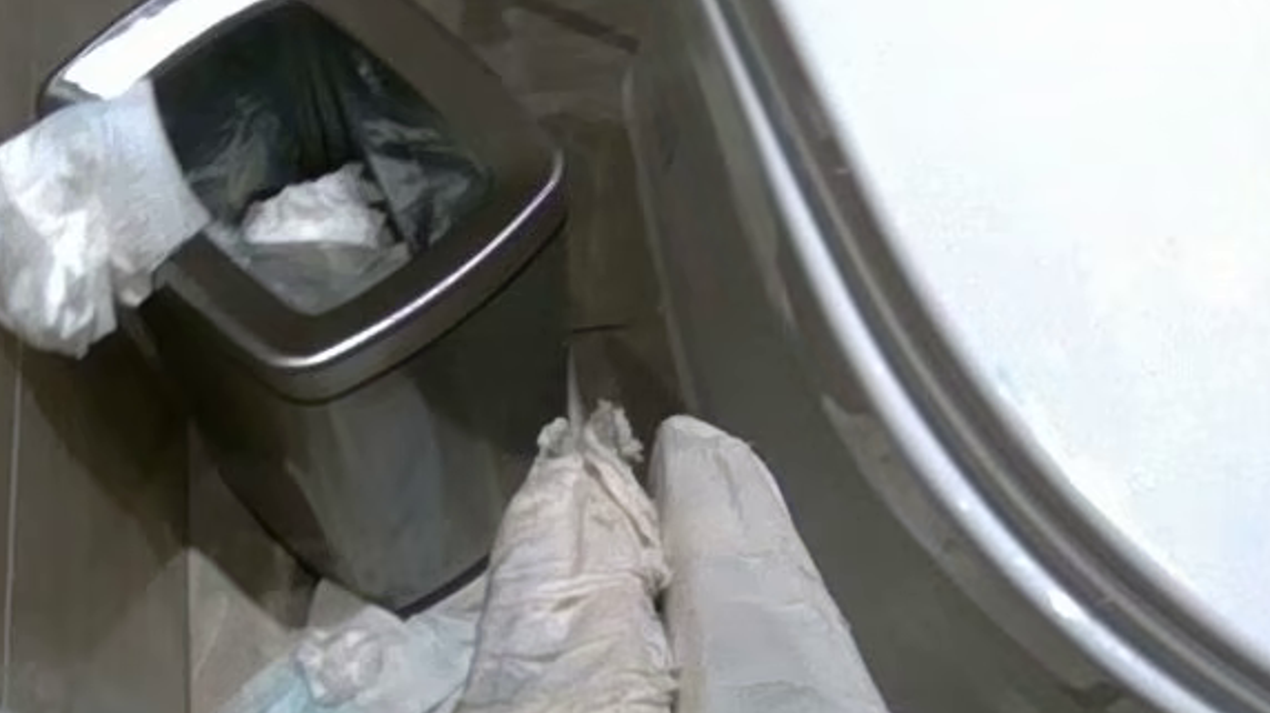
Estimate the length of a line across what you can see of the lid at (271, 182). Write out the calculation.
True size ≈ 17.3 cm
Edges: (169, 262), (458, 40)
Size in the image = sqrt((458 - 169)^2 + (262 - 40)^2) = 364 px
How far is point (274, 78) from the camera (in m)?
0.774
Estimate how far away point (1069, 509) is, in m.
0.399
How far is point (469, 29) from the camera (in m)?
1.067
